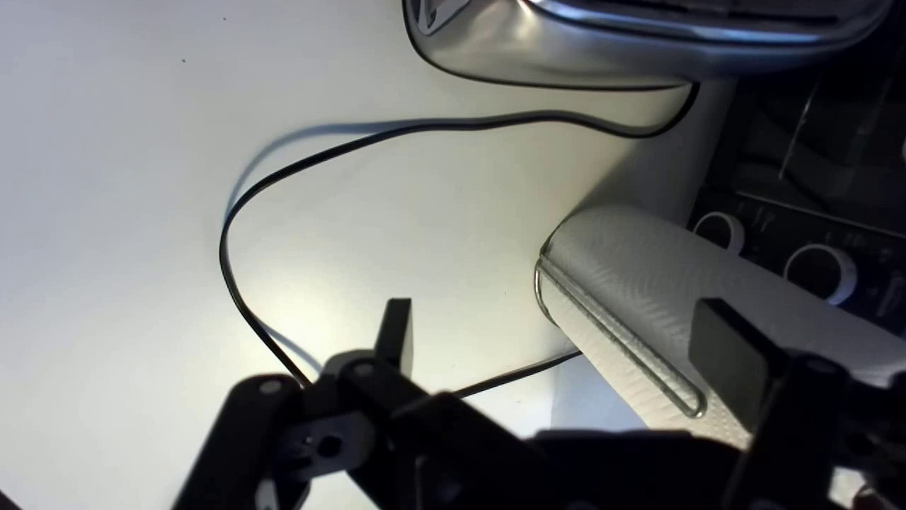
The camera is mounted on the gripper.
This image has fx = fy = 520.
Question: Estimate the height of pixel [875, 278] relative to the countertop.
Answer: approx. 16.9 cm

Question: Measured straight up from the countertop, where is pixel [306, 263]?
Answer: approx. 0.0 cm

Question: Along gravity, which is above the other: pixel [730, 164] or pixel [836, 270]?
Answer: pixel [836, 270]

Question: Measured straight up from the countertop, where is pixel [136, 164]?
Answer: approx. 0.0 cm

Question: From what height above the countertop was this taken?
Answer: approx. 41.7 cm

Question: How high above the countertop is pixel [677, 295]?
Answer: approx. 16.8 cm

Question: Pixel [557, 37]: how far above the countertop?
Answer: approx. 16.8 cm

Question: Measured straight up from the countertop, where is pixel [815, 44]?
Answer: approx. 18.4 cm

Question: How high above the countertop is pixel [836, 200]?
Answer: approx. 12.3 cm

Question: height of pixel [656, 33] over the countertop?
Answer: approx. 17.9 cm

